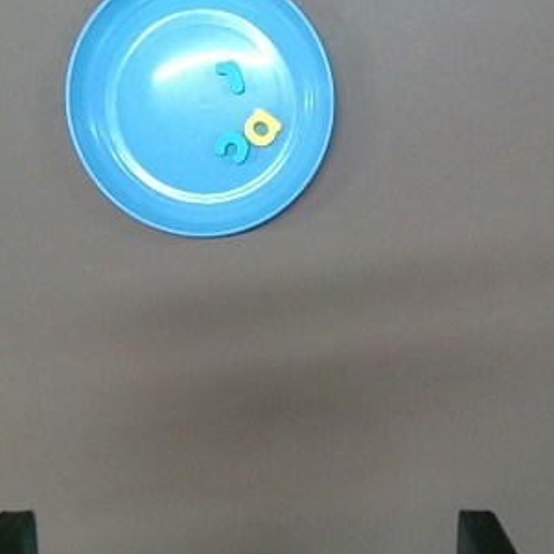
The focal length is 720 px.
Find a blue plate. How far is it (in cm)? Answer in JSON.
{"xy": [201, 83], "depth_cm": 53.8}
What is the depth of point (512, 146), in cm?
54.9
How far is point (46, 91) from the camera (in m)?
0.545
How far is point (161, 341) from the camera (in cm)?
58.2
